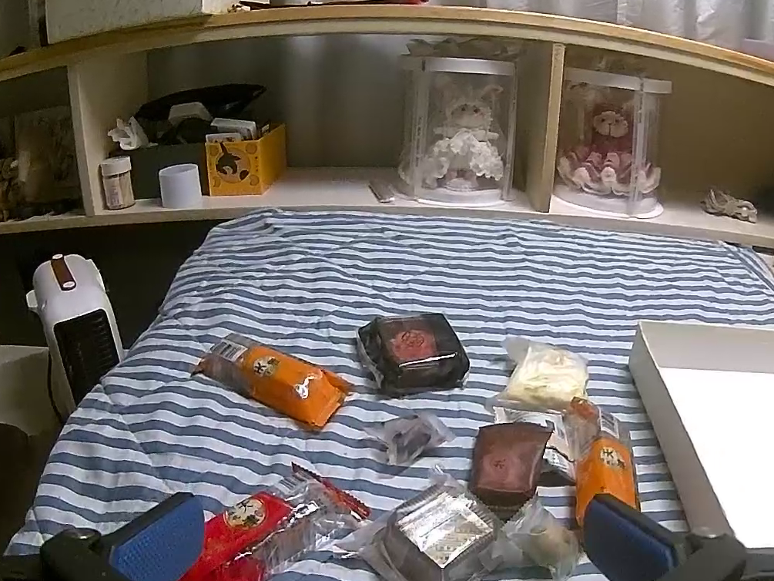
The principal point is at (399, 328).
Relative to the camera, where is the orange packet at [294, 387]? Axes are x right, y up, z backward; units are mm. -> (-75, -18, -431)
